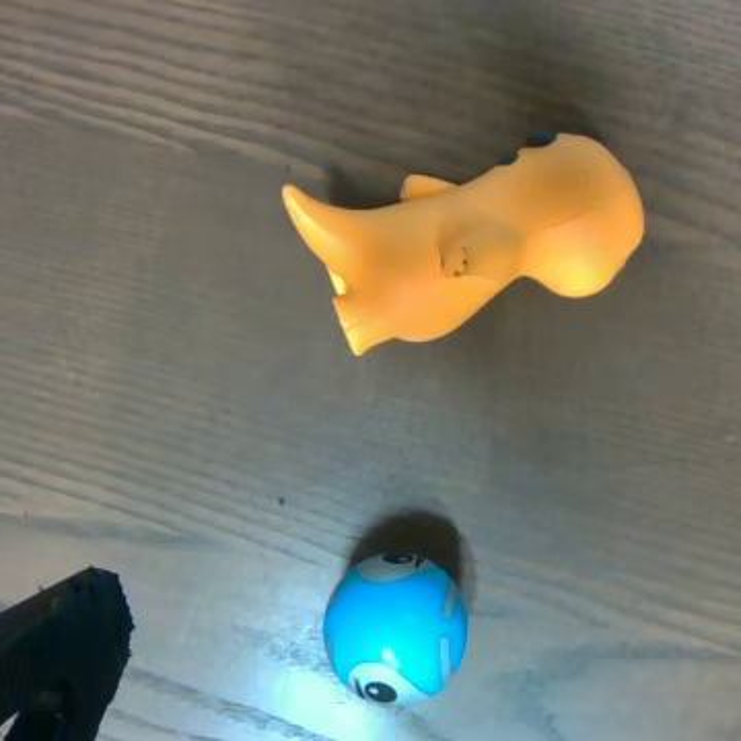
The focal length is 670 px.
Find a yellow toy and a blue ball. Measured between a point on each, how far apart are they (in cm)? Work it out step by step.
Yellow toy: pixel (540, 219), depth: about 26.6 cm
Blue ball: pixel (394, 624), depth: about 25.2 cm
Difference in the image plane: about 16.6 cm
Depth difference = 26.6 - 25.2 = 1.4 cm
Straight-line distance = sqrt(difference in the image plane^2 + depth difference^2) = sqrt(16.6^2 + 1.4^2) = 16.7 cm
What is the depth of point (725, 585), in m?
0.312
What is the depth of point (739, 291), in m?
0.325
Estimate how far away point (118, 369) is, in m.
0.317
